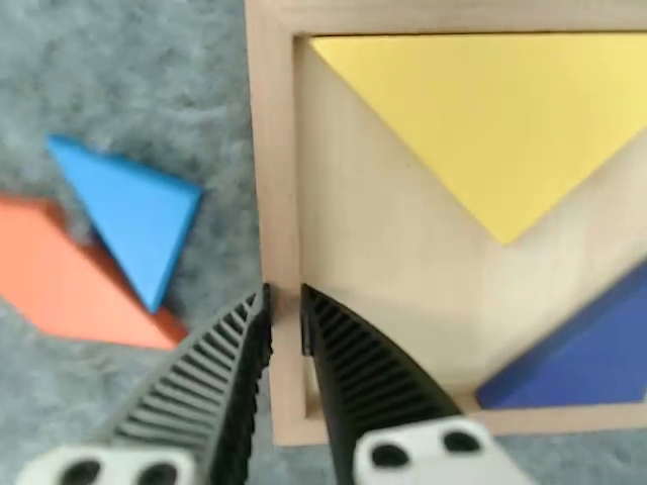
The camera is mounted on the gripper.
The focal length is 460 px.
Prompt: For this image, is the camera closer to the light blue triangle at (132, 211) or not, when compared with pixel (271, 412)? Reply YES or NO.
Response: YES

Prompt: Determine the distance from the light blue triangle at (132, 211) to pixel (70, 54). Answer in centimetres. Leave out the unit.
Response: 3.8

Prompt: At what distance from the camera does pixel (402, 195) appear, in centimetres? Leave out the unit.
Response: 11.6

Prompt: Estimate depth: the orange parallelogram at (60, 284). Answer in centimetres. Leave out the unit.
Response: 11.5

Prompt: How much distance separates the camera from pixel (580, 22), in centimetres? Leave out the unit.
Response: 9.9

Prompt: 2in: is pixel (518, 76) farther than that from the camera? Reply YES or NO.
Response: YES

